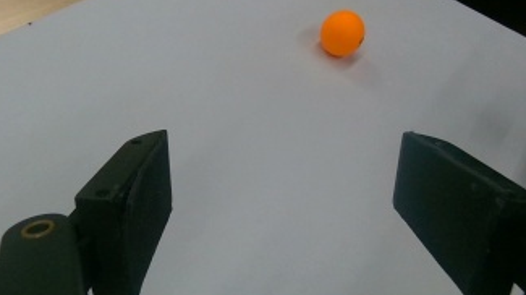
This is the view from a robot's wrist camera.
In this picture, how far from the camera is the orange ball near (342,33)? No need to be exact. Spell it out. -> thirty-one centimetres
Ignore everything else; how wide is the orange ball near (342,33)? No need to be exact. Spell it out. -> four centimetres
